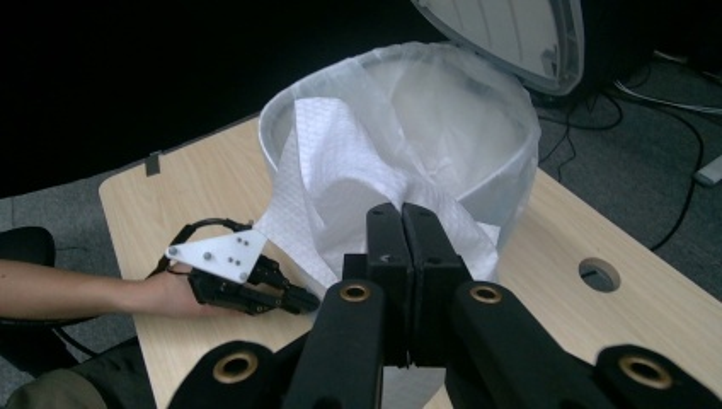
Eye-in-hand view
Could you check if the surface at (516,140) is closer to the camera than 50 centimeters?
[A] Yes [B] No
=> A
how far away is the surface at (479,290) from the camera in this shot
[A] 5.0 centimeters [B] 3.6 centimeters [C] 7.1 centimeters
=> C
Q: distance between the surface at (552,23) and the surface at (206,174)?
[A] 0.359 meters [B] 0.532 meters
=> B
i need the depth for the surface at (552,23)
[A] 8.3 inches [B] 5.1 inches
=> A
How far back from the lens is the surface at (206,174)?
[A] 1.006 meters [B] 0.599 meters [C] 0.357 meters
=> B
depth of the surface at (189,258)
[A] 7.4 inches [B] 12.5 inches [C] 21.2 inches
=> B
